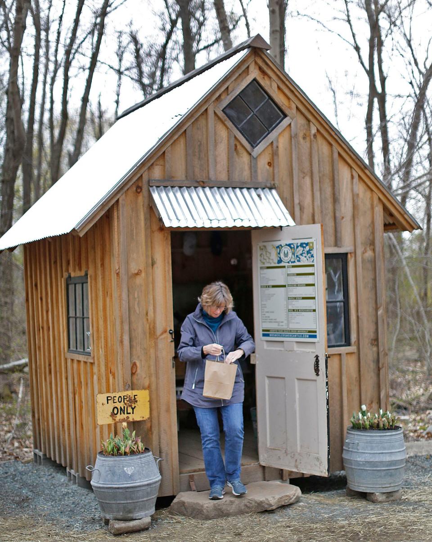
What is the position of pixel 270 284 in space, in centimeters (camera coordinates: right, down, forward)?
(53, 13, 712)

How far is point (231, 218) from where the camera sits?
22.0 ft

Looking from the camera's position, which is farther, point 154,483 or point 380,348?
point 380,348

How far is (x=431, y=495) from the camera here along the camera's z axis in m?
7.02

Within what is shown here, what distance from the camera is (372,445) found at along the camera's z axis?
6.82 m

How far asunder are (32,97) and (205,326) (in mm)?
10082

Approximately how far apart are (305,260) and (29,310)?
13.9 feet

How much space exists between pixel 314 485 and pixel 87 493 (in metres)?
2.35

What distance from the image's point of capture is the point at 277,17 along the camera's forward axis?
479 inches

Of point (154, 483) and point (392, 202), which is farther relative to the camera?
point (392, 202)

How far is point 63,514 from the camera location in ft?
22.1

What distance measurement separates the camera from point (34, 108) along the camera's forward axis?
50.6ft

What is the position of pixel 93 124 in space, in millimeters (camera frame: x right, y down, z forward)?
(-3089, -3689, 18453)

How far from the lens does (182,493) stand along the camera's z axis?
6582 mm

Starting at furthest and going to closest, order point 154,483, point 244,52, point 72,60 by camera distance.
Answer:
1. point 72,60
2. point 244,52
3. point 154,483

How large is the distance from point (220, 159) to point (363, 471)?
3.25m

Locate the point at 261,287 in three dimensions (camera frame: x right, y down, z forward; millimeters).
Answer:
(450, 166, 7215)

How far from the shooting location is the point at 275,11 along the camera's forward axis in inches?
477

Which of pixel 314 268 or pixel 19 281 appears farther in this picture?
pixel 19 281

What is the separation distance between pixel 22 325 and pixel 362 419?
1035cm

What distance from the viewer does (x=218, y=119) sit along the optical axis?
7133mm

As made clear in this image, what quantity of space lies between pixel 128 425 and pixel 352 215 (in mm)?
3148

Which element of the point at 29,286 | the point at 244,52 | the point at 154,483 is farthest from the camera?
the point at 29,286
